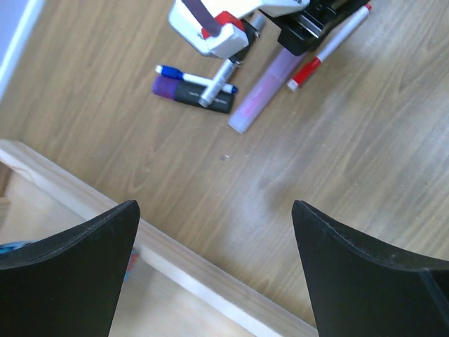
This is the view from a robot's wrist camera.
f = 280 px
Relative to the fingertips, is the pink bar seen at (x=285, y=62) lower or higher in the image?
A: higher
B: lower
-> A: higher
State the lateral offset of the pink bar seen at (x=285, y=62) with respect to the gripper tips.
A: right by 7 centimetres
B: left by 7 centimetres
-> A: right by 7 centimetres
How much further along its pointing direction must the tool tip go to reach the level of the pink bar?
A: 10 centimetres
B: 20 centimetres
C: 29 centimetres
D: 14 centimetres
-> B: 20 centimetres
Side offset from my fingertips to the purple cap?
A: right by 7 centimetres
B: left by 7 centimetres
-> B: left by 7 centimetres
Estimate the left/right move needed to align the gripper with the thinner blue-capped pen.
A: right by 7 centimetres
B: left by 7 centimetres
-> B: left by 7 centimetres
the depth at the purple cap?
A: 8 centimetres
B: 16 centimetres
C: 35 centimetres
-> C: 35 centimetres
